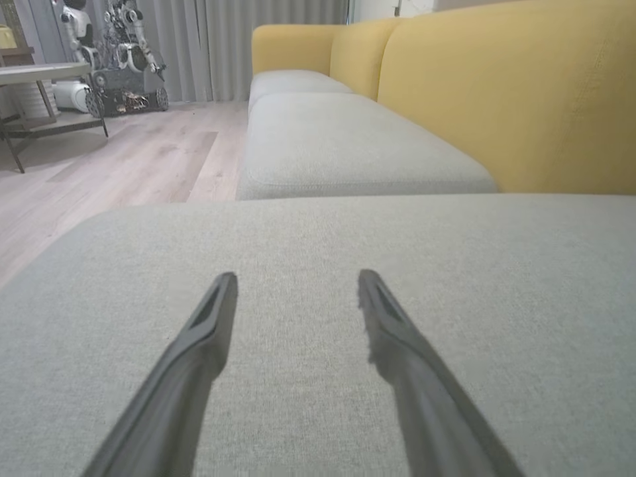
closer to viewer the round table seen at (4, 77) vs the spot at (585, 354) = spot at (585, 354)
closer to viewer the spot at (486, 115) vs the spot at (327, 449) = spot at (327, 449)
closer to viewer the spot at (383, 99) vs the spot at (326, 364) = spot at (326, 364)
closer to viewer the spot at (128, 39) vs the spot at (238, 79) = spot at (128, 39)
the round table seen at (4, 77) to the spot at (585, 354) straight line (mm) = 2177
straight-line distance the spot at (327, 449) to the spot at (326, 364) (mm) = 56
